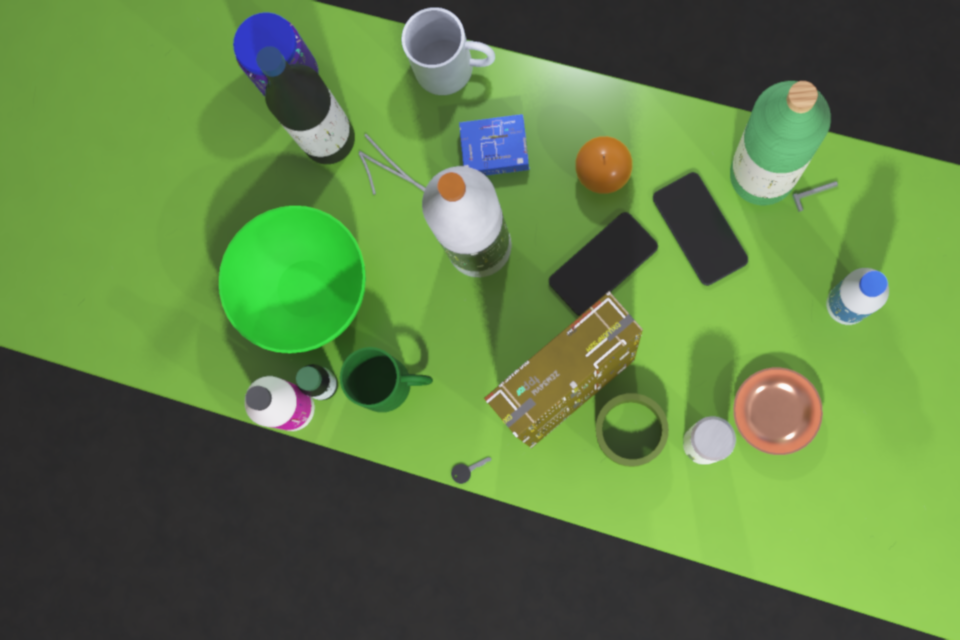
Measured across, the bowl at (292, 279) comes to 0.19 meters.
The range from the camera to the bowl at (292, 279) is 1.61 meters.
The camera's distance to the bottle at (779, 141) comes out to 1.32 meters.
